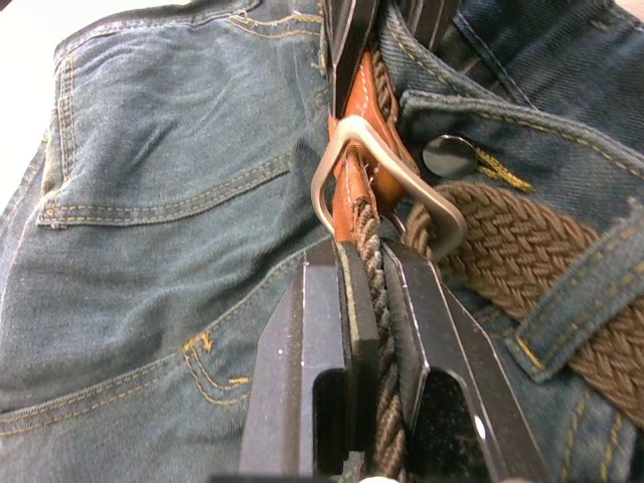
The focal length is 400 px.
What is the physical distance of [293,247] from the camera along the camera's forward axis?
166mm

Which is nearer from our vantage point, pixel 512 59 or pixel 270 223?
pixel 512 59

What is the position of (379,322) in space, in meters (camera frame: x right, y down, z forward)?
(0.010, 0.014, 0.066)

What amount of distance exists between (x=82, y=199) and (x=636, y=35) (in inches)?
9.33

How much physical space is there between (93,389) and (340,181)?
160 millimetres

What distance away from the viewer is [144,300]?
19.2cm

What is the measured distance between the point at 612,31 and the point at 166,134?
0.215 metres

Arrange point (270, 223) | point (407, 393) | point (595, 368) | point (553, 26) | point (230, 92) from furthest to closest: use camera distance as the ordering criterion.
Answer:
1. point (230, 92)
2. point (270, 223)
3. point (553, 26)
4. point (595, 368)
5. point (407, 393)

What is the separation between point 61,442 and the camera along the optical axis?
0.174 metres

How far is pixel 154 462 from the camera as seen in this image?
0.538 feet

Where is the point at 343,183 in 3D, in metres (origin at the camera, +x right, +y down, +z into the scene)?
(0.006, -0.013, 0.094)

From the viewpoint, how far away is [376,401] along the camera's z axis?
6.2cm

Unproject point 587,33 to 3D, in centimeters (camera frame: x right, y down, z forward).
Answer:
(8.2, -6.3, 12.0)

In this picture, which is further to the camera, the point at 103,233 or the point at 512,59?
the point at 103,233

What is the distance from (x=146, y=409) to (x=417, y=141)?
0.519 ft

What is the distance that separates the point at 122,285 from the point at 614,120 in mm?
208

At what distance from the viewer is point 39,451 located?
173 millimetres

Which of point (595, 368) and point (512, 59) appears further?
point (512, 59)

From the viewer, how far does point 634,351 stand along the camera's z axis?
8.2cm

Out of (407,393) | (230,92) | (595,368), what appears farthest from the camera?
(230,92)

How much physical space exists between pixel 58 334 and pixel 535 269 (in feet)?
0.650

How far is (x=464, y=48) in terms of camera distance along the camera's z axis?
134mm

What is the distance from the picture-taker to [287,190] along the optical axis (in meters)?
0.182
